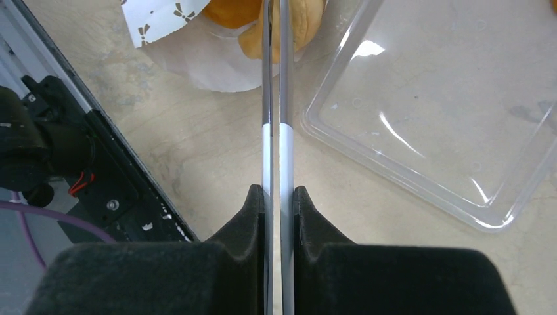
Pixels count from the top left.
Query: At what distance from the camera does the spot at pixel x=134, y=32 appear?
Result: Approximately 21.1 cm
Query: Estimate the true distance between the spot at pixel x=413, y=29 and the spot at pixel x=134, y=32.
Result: Approximately 27.5 cm
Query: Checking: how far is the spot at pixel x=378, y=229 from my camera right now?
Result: Approximately 31.5 cm
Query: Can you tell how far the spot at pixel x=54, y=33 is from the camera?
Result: Approximately 36.5 cm
